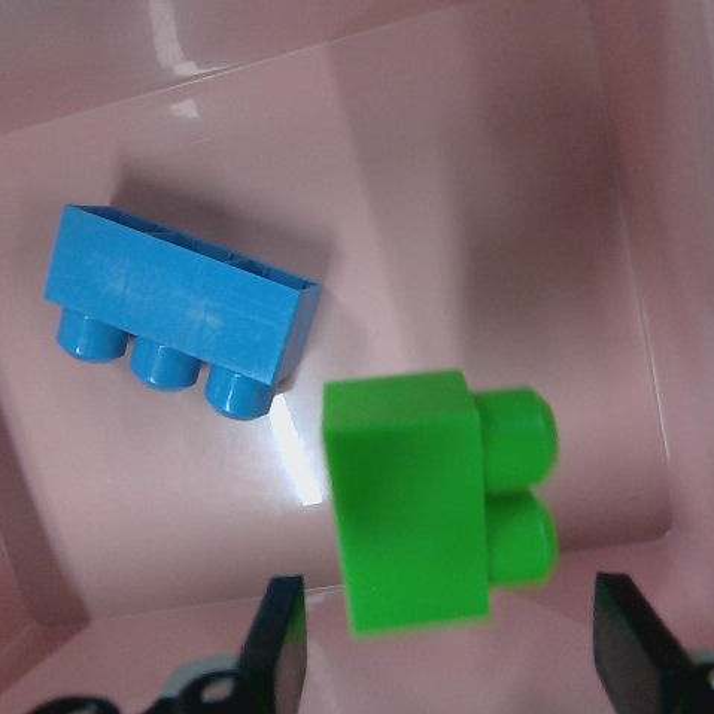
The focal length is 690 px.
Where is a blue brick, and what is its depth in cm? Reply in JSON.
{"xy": [196, 304], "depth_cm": 25.6}
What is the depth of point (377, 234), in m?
0.28
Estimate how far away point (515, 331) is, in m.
0.28
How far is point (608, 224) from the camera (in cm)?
26.5
